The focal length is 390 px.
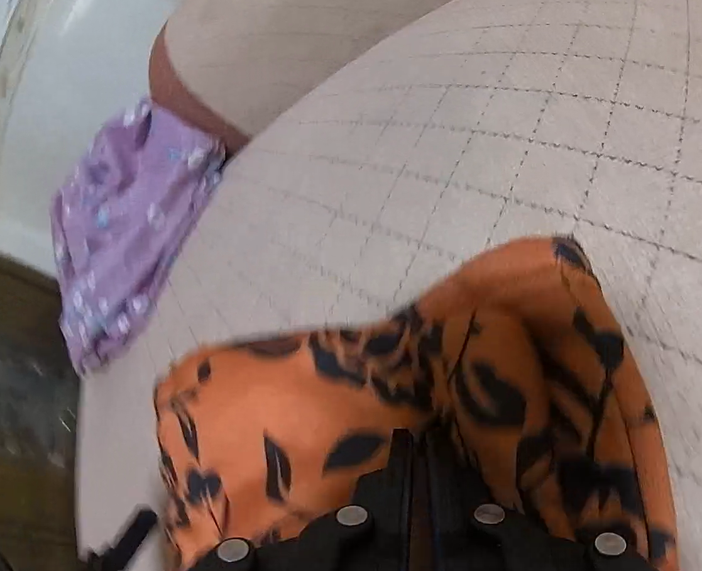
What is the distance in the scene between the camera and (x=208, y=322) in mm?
300

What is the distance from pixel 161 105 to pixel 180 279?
253 mm

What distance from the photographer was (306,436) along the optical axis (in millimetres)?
122

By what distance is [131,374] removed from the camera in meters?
0.41

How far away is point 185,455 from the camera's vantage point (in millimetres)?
159

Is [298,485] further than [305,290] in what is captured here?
No

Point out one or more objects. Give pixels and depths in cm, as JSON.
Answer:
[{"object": "purple flowered garment", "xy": [126, 233], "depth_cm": 42.2}, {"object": "orange cloth", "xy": [296, 397], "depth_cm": 13.0}]

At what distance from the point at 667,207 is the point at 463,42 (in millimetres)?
196

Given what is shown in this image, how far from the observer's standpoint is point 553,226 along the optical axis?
0.448ft

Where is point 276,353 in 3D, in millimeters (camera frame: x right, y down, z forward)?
(-29, 25, 145)

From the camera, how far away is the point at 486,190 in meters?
0.17

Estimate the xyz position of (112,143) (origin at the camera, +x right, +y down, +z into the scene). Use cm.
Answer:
(-34.2, -20.7, 44.3)

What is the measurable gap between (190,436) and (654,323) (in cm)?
19.5

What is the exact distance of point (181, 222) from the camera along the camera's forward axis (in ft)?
1.42

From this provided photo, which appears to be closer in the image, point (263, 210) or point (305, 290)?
point (305, 290)

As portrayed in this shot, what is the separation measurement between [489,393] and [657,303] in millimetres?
72

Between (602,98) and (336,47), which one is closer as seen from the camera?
(602,98)

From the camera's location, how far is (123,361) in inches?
18.02
